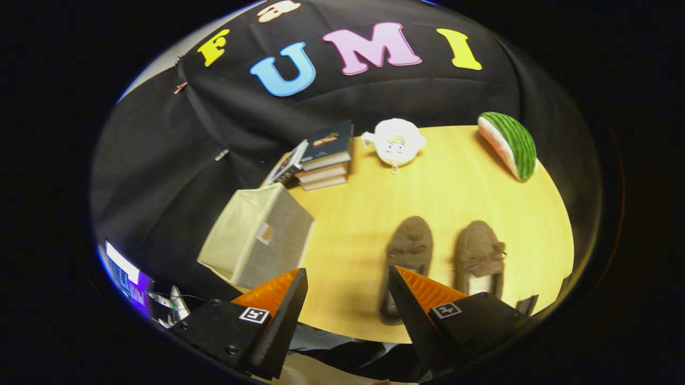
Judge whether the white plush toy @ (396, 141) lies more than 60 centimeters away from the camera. no
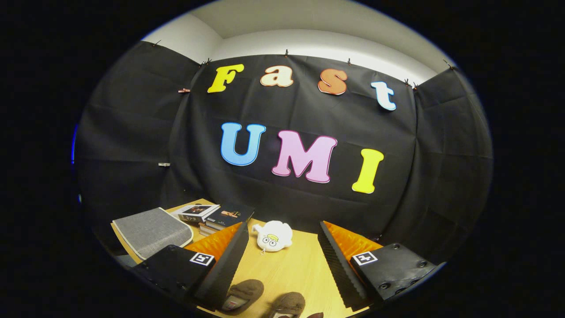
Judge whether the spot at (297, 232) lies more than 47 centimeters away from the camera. yes
